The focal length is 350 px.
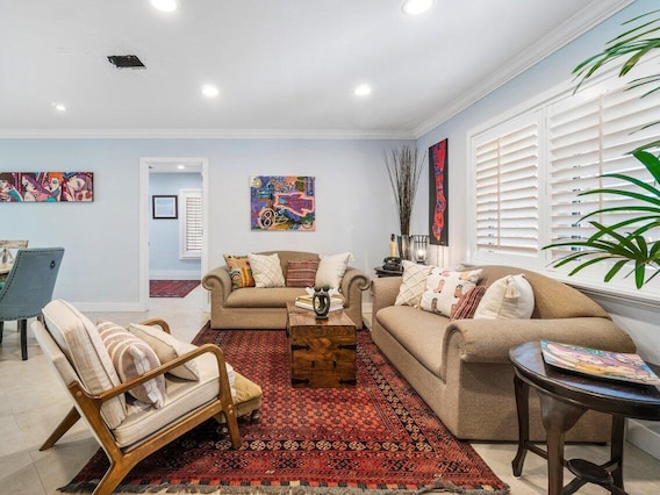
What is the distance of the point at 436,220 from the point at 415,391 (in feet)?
7.43

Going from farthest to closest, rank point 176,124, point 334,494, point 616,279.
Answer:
1. point 176,124
2. point 616,279
3. point 334,494

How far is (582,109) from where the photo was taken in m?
2.25

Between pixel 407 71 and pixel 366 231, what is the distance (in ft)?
7.58

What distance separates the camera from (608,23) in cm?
209

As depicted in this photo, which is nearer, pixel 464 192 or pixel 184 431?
pixel 184 431

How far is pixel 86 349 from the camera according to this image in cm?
136

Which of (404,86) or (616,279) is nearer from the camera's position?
(616,279)

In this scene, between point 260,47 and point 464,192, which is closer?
point 260,47

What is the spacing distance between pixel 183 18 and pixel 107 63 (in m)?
1.07

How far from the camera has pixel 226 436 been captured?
1.93 meters

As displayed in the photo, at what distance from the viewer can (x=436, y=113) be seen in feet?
13.4

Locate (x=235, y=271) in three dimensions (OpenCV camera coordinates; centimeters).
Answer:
(-115, 29, 420)

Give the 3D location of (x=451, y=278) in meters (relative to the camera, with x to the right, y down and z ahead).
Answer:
(0.99, 0.25, 2.84)

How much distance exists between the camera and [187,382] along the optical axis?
5.55ft

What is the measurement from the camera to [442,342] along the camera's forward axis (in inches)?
85.7

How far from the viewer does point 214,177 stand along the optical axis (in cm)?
478

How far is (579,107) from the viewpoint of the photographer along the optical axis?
89.7 inches

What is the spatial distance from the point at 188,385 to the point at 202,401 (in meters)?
0.12

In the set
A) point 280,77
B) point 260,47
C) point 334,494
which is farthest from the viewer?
point 280,77

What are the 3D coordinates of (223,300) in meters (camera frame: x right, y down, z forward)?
(-1.20, 0.60, 3.90)

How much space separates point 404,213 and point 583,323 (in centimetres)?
295

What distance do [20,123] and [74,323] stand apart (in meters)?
4.68
